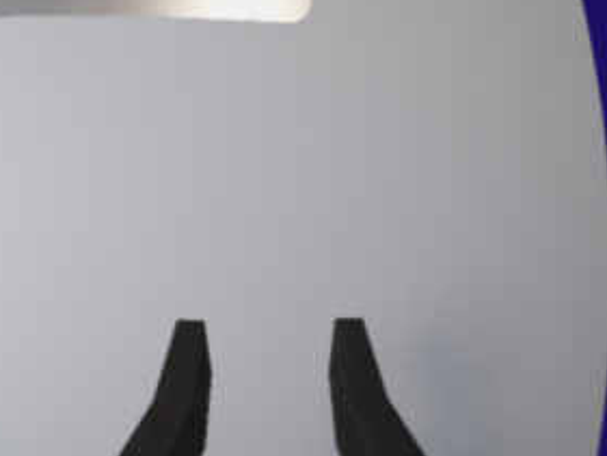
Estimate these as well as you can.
the point at [210, 48] z-depth:
34.0 cm
the point at [210, 48] / the point at [601, 184] distance:
32.3 cm
3D dist the point at [163, 126] to the point at [420, 154]:
18.9 cm
the point at [420, 154] camera range:
35.2 cm
camera-to-point at [532, 171] distance:
35.2 cm
